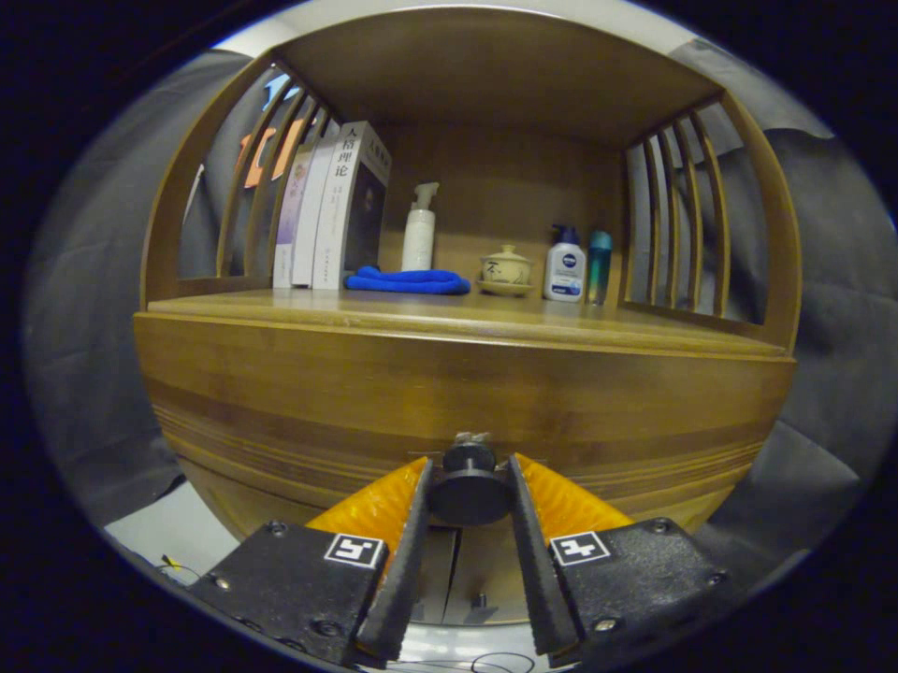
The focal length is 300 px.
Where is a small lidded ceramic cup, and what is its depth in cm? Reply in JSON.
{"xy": [507, 269], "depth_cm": 46.6}
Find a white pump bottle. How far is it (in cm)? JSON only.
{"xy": [565, 264], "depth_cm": 48.7}
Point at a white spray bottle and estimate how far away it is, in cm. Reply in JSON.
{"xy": [418, 229], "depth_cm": 46.6}
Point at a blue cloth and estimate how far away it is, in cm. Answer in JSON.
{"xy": [409, 281], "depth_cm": 39.1}
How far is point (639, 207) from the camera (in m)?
0.434
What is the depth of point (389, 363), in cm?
13.8
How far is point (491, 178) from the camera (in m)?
0.485
